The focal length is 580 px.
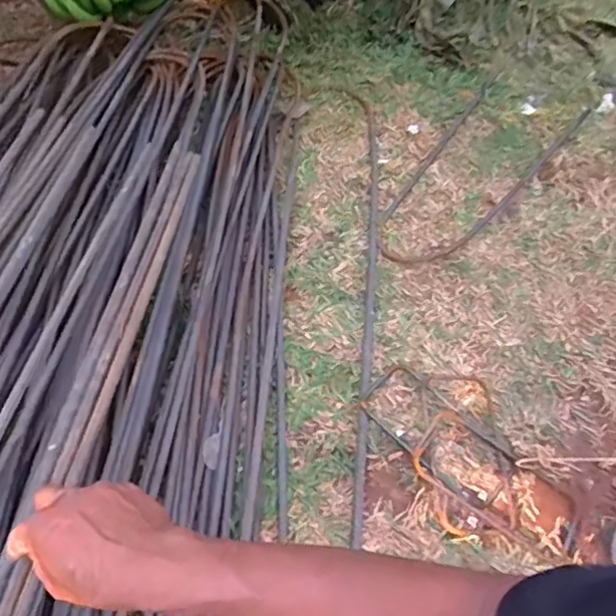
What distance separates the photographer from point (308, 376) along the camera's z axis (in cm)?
100.6

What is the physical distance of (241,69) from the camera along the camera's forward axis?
150.1cm

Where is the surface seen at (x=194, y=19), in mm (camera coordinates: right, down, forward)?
(-358, -906, 1831)

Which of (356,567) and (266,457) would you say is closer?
(356,567)

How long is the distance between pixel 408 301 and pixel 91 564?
2.791 feet

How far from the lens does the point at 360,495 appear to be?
34.55 inches

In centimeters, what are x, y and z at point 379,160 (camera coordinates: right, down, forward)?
(18.0, -37.2, 146.5)

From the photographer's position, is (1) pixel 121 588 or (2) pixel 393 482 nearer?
(1) pixel 121 588

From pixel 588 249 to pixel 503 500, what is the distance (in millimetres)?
702

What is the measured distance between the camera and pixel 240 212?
47.90 inches

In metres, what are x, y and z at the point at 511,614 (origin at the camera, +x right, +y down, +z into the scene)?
(0.120, 0.182, 0.345)

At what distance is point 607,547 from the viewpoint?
891mm

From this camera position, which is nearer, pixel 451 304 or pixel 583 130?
pixel 451 304

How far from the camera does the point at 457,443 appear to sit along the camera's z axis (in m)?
0.95

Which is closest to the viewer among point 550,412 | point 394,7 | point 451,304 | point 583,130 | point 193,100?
point 550,412

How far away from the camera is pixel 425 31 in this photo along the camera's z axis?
2.08 metres

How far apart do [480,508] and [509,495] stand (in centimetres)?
5.9

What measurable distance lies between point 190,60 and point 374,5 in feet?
3.07

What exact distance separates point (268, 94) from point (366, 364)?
84.4cm

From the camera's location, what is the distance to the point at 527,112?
1765mm

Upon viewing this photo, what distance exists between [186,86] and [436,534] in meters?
1.11

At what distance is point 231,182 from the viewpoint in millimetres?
1236

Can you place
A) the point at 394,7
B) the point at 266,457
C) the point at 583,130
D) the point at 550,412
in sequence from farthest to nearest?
the point at 394,7 → the point at 583,130 → the point at 550,412 → the point at 266,457
